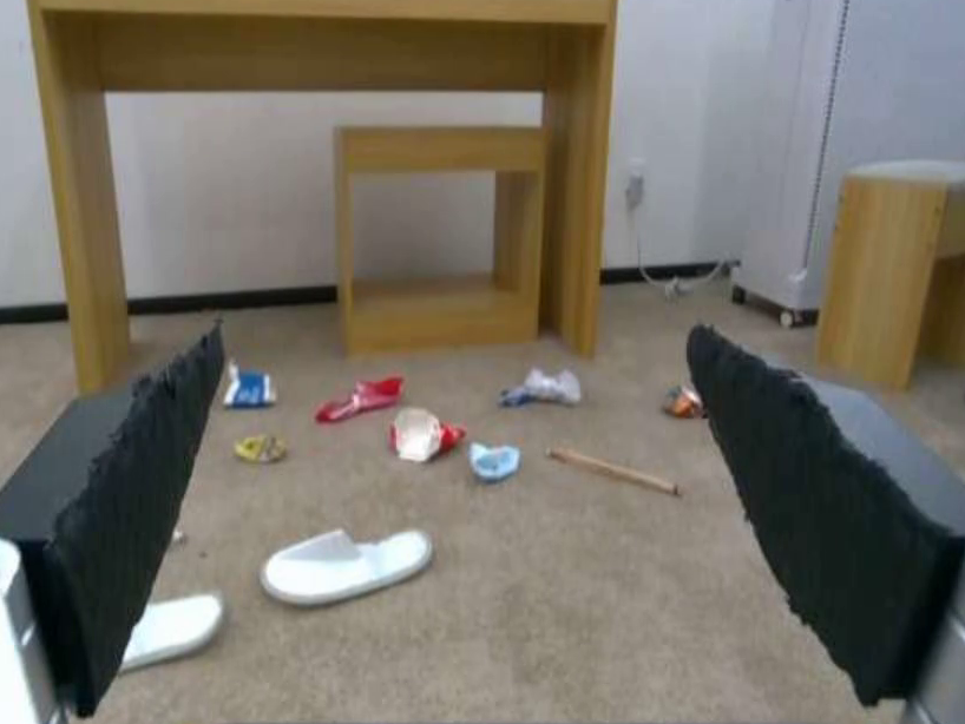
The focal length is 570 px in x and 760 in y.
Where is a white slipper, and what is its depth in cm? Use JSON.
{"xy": [326, 568], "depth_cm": 84.5}
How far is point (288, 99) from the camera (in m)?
1.923
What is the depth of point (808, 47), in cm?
170.7
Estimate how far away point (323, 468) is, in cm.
112.9
